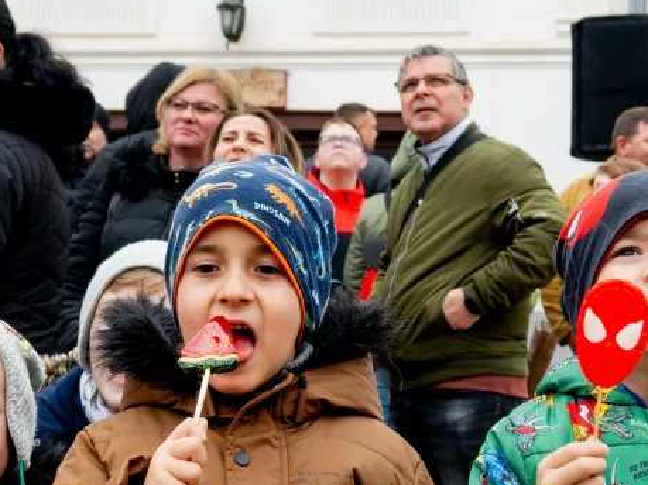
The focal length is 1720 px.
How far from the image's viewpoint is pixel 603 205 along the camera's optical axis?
2.52m

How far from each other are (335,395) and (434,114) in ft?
11.3

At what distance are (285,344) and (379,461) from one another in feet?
0.78

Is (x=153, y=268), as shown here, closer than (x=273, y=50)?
Yes

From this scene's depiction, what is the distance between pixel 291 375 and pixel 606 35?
7.12 m

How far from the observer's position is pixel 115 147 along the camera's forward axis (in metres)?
5.77

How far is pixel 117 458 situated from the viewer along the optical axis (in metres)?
2.62

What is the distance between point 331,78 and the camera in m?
14.2

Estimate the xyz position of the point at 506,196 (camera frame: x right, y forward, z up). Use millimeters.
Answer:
(617, 5818, 155)

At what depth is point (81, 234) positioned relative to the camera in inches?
226

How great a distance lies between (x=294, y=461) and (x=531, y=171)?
3443 millimetres

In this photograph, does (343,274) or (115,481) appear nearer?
(115,481)

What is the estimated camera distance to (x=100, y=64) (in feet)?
47.5

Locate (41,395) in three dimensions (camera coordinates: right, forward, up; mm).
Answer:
(-589, 3601, -321)

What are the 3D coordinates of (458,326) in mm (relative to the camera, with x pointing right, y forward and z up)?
(441, 5633, -276)

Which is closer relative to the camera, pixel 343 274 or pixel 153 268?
pixel 153 268

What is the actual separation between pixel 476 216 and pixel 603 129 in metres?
3.93

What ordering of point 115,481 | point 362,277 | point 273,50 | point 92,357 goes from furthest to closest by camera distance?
1. point 273,50
2. point 362,277
3. point 92,357
4. point 115,481

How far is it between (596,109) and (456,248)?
403 cm

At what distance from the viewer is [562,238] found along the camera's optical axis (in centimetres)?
264

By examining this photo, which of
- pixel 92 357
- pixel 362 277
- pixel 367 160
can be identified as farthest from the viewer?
pixel 367 160

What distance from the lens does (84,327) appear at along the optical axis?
358 centimetres

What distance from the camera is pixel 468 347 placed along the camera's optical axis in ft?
18.8
